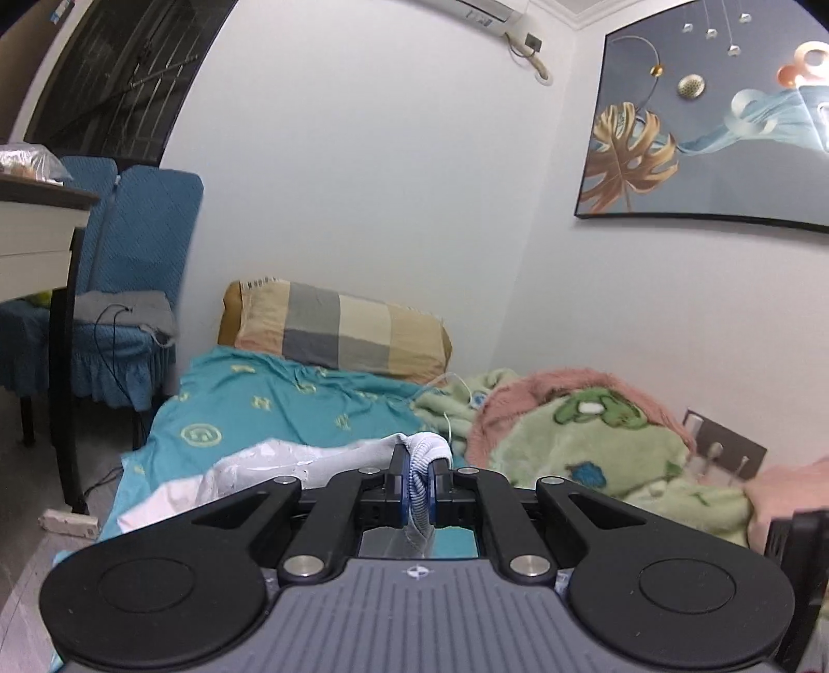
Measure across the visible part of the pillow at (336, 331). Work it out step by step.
Physical size ≈ 73.1 cm
Edge pixels: (241, 309), (448, 357)
Size in pixels = √((448 − 241)² + (357 − 309)²) = 212 px
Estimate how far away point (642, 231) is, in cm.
102.5
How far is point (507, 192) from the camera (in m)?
1.518
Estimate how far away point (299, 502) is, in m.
0.089
